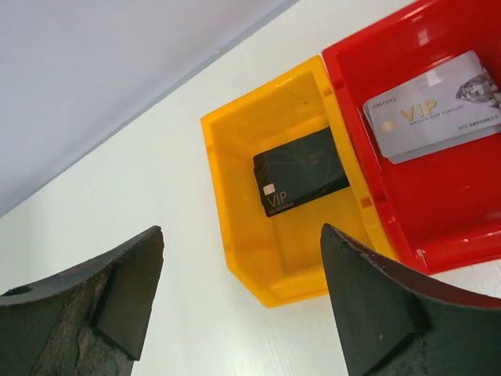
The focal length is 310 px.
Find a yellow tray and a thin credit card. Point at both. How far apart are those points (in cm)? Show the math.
Yellow tray: at (272, 254), depth ≈ 29.3 cm
Thin credit card: at (444, 109), depth ≈ 23.8 cm
Gap across the image ≈ 18.1 cm
Depth gap = 29.3 - 23.8 = 5.5 cm
Distance = sqrt(gap across the image^2 + depth gap^2) = sqrt(18.1^2 + 5.5^2) = 18.9 cm
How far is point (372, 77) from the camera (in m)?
0.251
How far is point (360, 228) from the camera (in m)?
0.267
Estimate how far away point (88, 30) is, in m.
0.333
